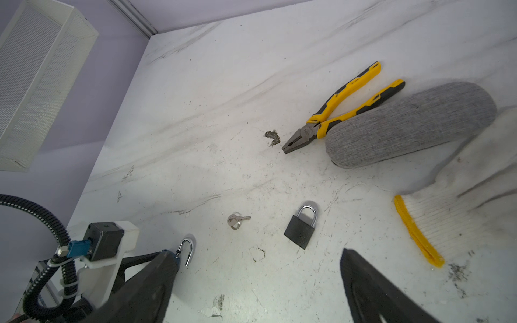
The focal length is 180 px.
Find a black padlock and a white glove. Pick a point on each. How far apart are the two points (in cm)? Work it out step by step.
Black padlock: at (299, 231), depth ≈ 23.7 cm
White glove: at (456, 216), depth ≈ 18.2 cm
Gap in the image plane ≈ 15.0 cm
Depth gap = 23.7 − 18.2 = 5.5 cm
Straight-line distance = √(gap in the image plane² + depth gap²) = √(15.0² + 5.5²) = 16.0 cm
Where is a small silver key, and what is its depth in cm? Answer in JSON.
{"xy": [234, 219], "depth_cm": 28.6}
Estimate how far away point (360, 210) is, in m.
0.225
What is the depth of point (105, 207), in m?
0.442
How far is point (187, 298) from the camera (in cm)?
28.7
